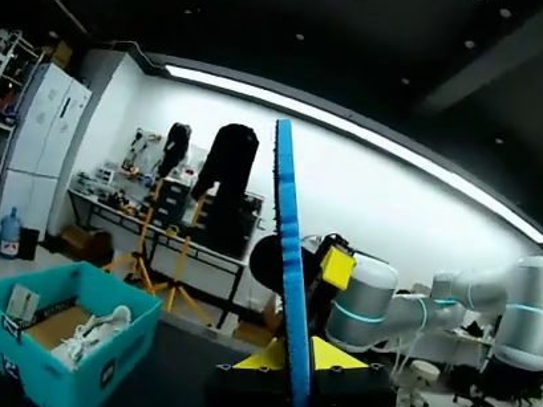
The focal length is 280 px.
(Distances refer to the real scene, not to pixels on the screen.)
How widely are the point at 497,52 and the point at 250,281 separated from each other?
11.189 feet

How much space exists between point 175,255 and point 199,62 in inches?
92.93

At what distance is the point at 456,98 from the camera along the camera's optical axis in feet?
7.27

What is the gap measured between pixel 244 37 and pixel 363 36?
144.1 centimetres

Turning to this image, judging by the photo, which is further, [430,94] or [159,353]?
[430,94]

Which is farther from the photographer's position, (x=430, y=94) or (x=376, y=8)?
(x=430, y=94)

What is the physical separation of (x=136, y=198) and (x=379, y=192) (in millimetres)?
3014

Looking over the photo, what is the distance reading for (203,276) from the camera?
3.22m

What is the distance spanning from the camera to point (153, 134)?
11.112 ft

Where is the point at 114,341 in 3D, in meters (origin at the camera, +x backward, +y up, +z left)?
(-0.409, -0.240, 0.295)

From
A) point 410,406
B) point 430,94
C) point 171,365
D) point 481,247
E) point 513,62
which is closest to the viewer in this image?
point 171,365

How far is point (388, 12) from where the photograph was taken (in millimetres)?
1977

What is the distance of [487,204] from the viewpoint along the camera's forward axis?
2938mm

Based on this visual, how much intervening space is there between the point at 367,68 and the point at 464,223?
7.985ft

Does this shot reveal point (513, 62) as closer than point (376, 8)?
Yes

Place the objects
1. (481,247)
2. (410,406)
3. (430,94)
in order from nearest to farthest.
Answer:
(410,406) < (430,94) < (481,247)

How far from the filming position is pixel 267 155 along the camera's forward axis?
331.5 cm

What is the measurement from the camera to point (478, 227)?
10.401 feet

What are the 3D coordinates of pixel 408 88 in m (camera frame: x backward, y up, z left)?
(-2.989, 1.490, -1.647)

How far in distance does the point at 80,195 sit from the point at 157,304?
9.423 feet

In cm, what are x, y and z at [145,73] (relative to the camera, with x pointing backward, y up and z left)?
(-346.4, 190.6, 185.2)

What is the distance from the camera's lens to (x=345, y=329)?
17.57 inches

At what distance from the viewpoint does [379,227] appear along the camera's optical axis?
10.490ft
